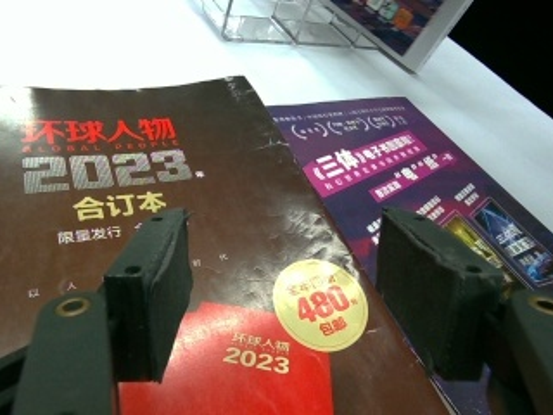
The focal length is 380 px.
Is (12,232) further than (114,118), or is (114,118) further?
(114,118)

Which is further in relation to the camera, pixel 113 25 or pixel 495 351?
pixel 113 25

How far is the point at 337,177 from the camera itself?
238 mm

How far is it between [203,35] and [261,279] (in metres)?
0.231

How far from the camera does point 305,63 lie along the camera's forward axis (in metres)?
0.341

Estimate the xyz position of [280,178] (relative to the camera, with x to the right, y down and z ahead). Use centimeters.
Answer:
(0.2, -1.6, 21.5)

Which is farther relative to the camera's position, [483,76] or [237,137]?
[483,76]

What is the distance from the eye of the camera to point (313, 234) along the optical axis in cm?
19.7

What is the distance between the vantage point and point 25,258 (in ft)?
0.460

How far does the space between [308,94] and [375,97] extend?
0.061 metres

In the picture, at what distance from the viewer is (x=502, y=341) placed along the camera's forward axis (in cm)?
6.8

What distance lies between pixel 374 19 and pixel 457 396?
388mm

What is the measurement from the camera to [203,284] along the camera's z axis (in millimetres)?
160

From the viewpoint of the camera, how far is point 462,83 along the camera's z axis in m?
0.444

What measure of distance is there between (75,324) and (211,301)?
0.098 meters

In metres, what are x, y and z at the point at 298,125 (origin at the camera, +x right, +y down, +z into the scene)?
(0.014, -0.056, 0.258)

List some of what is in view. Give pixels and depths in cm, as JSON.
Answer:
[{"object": "cover", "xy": [61, 189], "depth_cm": 16.6}]

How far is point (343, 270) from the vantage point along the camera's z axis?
0.616 ft
